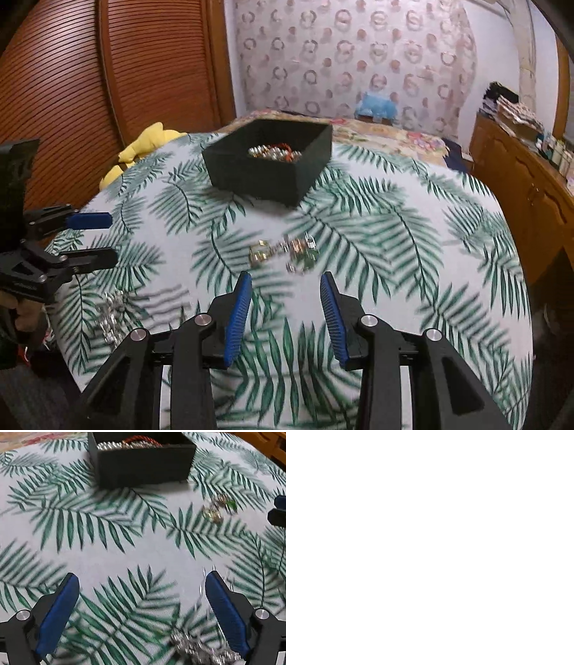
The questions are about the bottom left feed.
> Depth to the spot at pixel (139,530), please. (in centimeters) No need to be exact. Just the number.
20
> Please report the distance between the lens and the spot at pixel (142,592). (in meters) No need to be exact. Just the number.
0.16
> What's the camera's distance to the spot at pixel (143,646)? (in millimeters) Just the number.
138
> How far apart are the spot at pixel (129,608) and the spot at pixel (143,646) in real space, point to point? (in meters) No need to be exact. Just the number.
0.03
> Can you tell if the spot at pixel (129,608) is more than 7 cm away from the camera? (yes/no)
Yes
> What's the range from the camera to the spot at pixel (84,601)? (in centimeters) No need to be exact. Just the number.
15
